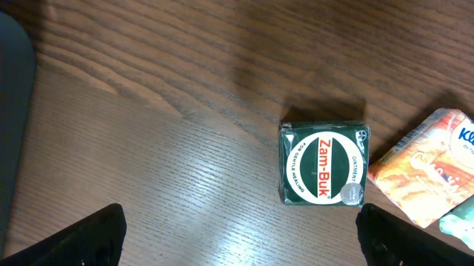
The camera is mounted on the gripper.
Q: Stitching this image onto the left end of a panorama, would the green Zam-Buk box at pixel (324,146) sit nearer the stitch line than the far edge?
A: yes
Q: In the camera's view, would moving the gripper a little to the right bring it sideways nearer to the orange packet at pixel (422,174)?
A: yes
